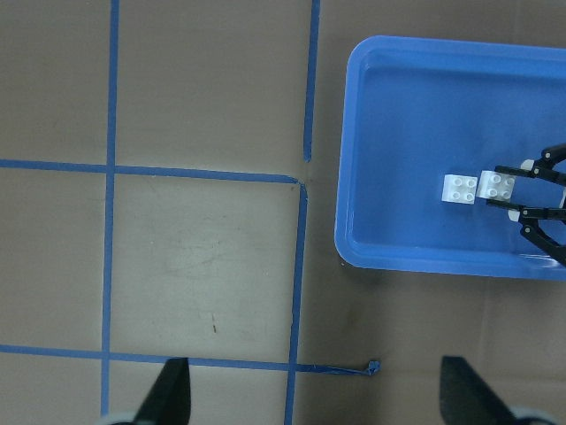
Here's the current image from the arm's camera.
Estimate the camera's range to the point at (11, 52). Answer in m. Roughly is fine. around 0.50 m
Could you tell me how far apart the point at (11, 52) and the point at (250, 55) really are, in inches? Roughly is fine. around 11 in
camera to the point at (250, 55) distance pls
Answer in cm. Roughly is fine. around 50 cm
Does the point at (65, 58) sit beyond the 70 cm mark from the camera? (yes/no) no
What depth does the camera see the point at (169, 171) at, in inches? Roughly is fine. around 20 in
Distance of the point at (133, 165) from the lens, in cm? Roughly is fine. around 51 cm
